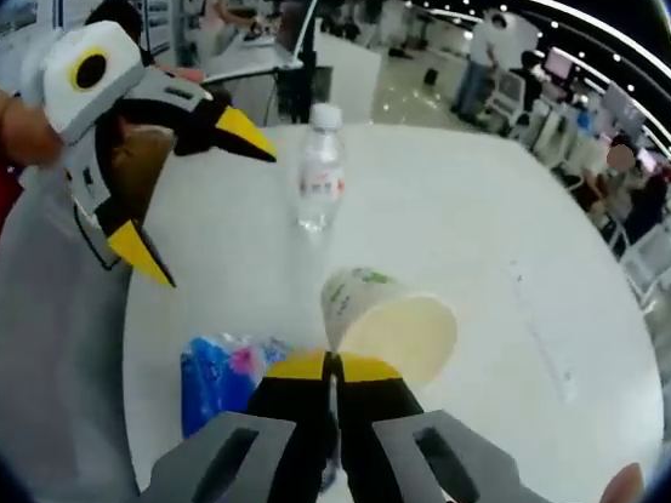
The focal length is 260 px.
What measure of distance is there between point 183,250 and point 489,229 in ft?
1.71

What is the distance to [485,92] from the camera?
2.37 metres

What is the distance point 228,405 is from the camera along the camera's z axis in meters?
0.18

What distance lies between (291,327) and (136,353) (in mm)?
201

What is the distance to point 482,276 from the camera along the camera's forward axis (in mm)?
355

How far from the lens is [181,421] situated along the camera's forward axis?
18.5 cm

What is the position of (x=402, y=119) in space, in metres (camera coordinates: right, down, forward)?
(0.783, -1.524, 2.637)

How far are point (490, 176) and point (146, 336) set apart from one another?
765 mm

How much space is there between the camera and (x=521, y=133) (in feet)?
7.67

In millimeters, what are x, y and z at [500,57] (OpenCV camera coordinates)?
(2009, -2287, 1931)

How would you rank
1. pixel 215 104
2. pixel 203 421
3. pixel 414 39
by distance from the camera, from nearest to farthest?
pixel 215 104 → pixel 203 421 → pixel 414 39

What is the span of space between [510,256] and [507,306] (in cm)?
11.2

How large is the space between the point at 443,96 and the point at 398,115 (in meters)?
1.77

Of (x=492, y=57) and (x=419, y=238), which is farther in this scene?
(x=492, y=57)

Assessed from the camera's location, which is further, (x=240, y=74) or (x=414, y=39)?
(x=414, y=39)

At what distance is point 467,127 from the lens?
9.228 feet

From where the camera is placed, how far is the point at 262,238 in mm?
354

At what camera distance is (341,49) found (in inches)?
61.38

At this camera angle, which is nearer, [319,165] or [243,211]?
[319,165]

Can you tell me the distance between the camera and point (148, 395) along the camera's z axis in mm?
197

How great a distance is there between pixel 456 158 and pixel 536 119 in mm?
3039

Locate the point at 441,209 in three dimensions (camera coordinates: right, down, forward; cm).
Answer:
(19.4, -7.6, 44.1)

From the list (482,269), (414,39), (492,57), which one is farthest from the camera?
(414,39)
